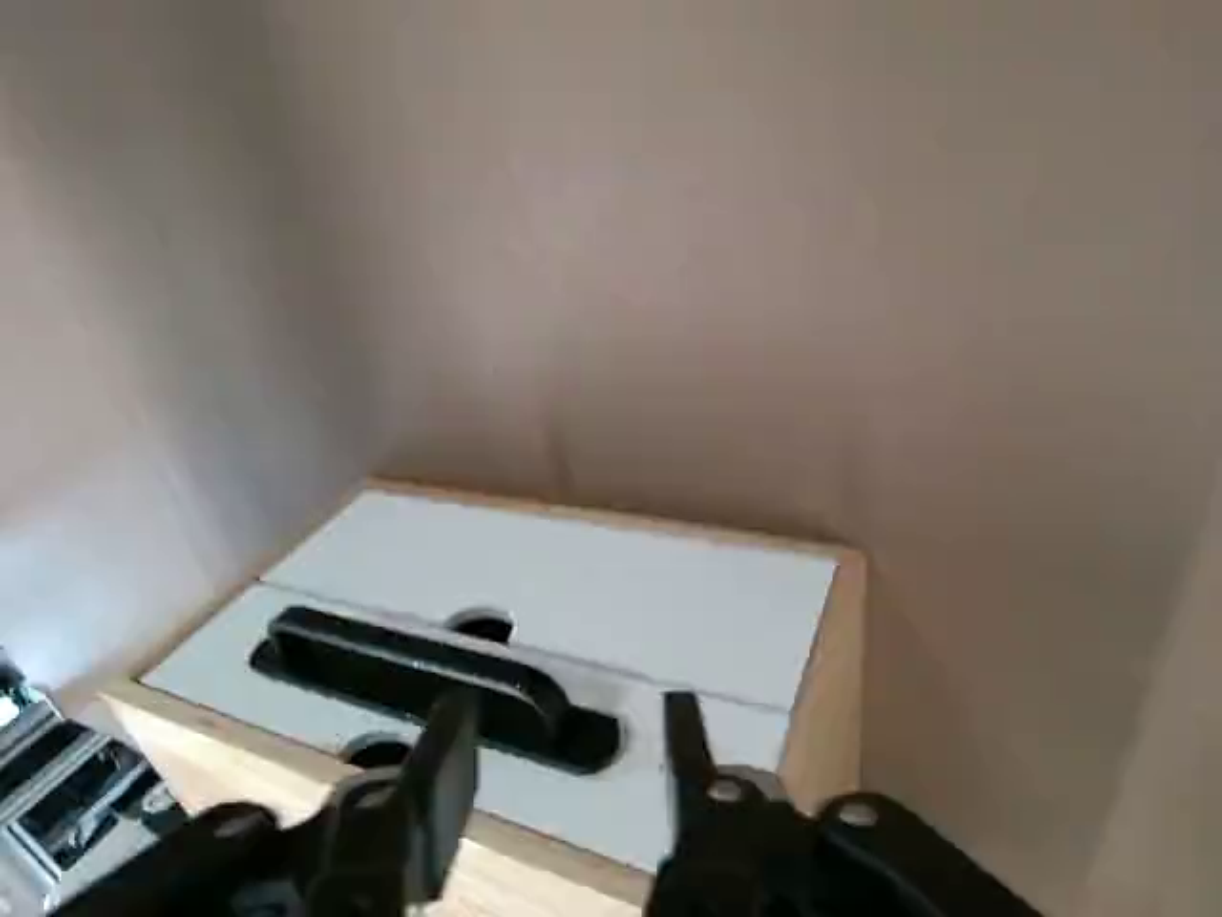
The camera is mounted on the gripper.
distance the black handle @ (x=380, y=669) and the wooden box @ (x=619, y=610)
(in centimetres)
12.0

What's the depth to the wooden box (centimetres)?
38.1

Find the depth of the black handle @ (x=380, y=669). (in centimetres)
35.5

